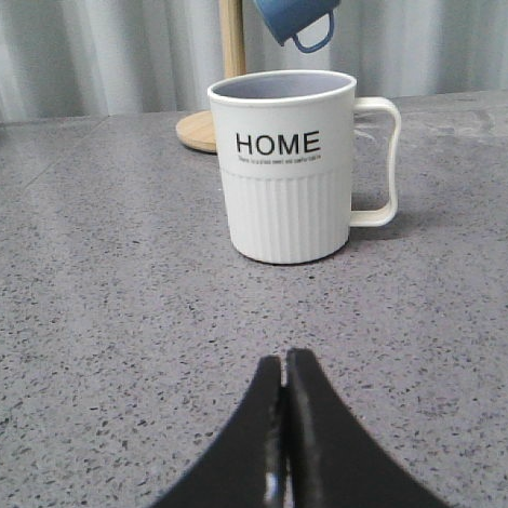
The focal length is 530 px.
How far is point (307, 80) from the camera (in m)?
0.314
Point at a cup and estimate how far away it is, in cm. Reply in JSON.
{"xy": [282, 121], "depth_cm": 25.4}
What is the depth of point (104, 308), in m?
0.278
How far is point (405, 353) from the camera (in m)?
0.230
